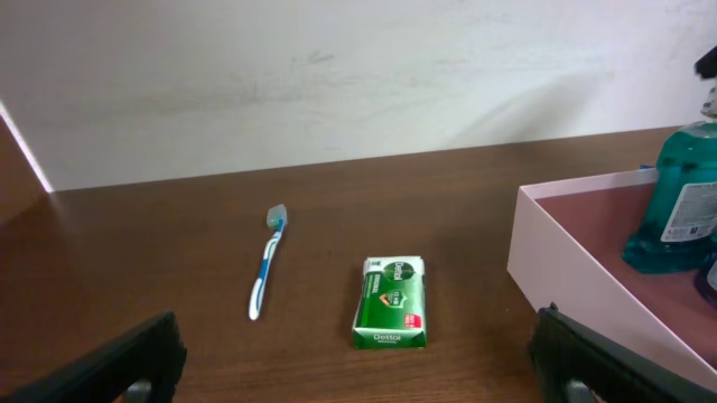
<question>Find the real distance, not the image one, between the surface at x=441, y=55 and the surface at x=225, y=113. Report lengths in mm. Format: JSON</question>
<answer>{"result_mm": 350}</answer>
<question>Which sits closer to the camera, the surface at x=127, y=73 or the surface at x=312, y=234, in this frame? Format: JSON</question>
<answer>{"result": "surface at x=312, y=234"}</answer>
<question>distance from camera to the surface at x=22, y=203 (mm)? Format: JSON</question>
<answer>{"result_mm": 592}</answer>
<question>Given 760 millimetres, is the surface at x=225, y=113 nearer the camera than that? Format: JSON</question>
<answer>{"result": true}</answer>
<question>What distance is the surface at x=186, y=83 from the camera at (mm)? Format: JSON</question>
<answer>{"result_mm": 557}</answer>
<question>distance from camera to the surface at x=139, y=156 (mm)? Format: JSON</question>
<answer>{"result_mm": 614}</answer>
